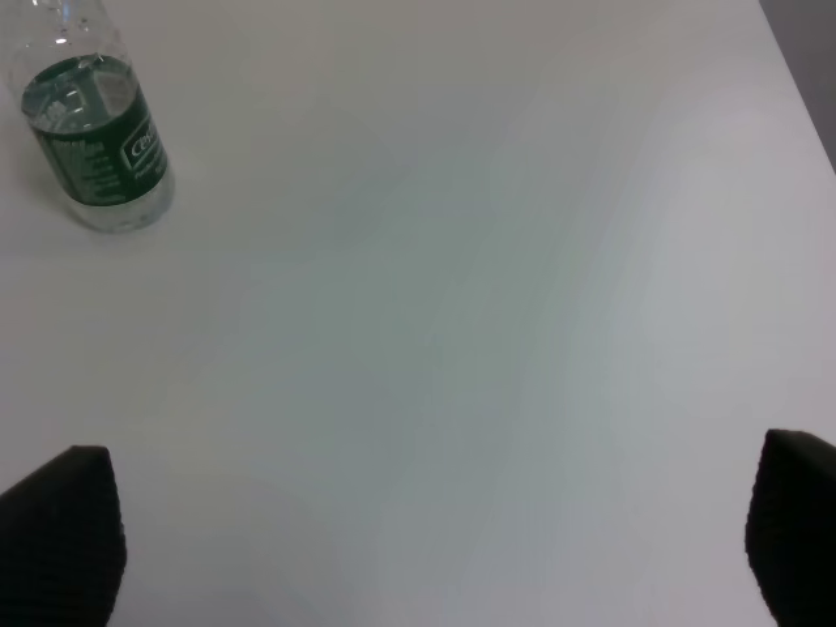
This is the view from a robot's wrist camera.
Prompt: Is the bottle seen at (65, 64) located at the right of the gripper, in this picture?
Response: No.

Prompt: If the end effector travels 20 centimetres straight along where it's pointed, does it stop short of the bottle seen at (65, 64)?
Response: Yes.

